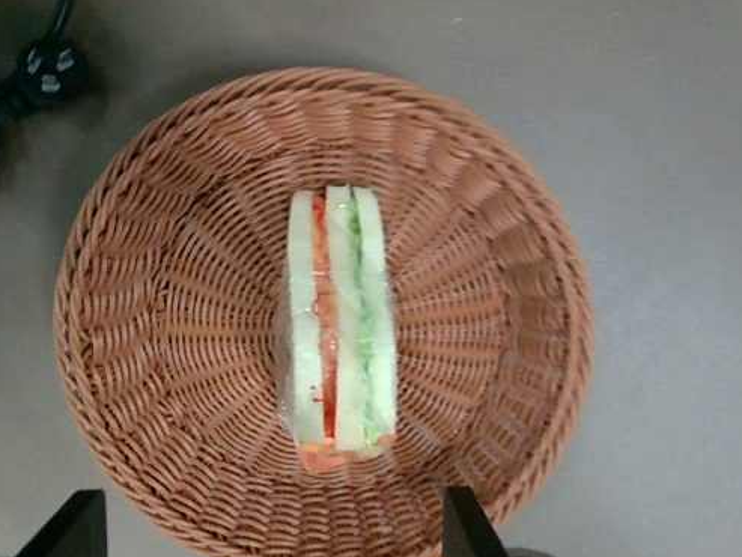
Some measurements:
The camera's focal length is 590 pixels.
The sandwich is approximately 2 inches in width.
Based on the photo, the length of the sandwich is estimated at 6 inches.
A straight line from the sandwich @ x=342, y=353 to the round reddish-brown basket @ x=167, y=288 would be 5 inches long.
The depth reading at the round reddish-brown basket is 14 inches.
